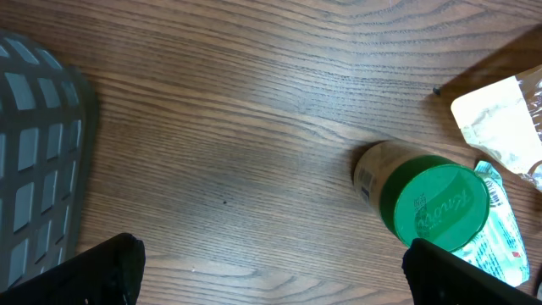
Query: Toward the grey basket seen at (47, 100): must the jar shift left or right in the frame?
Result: left
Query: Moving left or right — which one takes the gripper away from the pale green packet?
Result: left
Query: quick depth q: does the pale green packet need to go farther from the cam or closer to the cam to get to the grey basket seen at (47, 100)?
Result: closer
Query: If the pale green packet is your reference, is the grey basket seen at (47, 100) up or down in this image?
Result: up
